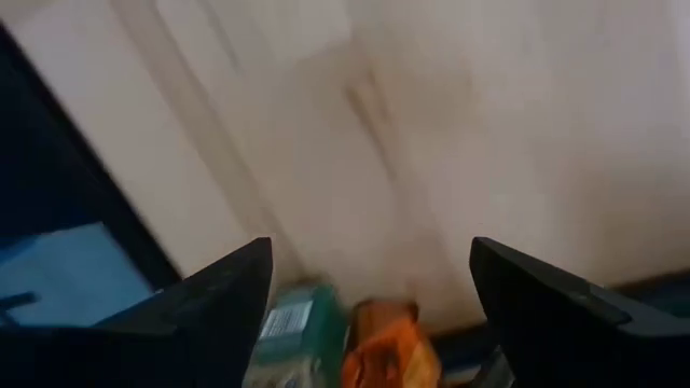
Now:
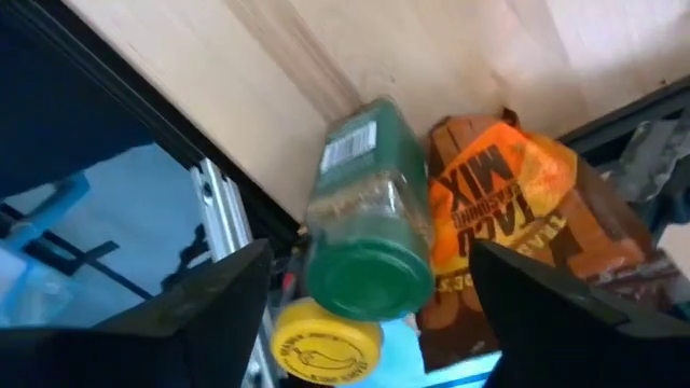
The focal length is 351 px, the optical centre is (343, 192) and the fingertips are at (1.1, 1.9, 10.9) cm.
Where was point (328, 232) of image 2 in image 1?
out of view
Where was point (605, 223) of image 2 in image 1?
out of view
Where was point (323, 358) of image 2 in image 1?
out of view
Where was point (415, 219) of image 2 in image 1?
out of view
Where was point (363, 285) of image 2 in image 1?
out of view
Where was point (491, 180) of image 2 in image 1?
[387, 368]
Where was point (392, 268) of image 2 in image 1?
out of view
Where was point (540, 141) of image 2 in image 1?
[425, 346]
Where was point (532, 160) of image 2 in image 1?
[414, 359]
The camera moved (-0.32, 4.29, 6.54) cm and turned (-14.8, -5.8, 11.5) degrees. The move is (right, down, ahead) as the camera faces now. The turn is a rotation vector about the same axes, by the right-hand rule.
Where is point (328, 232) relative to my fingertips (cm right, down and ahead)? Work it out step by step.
Same point in image 1: out of view, so can't triangulate
Depth by eye ≈ 13.2 cm
Right of the camera = (x − centre x) × depth / focal length = (328 − 343) × 13.2 / 351 = -0.6 cm
Down from the camera = (y − centre y) × depth / focal length = (232 − 192) × 13.2 / 351 = 1.5 cm
From the fingertips = (right, down, depth) − fingertips = (-0.6, 1.5, 13.2) − (1.1, 1.9, 10.9) = (-1.7, -0.4, 2.3) cm
Between the fingers? no
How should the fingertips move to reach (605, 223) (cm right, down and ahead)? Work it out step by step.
Same point in image 1: out of view, so can't triangulate
Depth by eye ≈ 11.5 cm
Right of the camera = (x − centre x) × depth / focal length = (605 − 343) × 11.5 / 351 = 8.6 cm
Down from the camera = (y − centre y) × depth / focal length = (223 − 192) × 11.5 / 351 = 1.0 cm
From the fingertips = (right, down, depth) − fingertips = (8.6, 1.0, 11.5) − (1.1, 1.9, 10.9) = (7.5, -0.9, 0.6) cm
Between the fingers? no
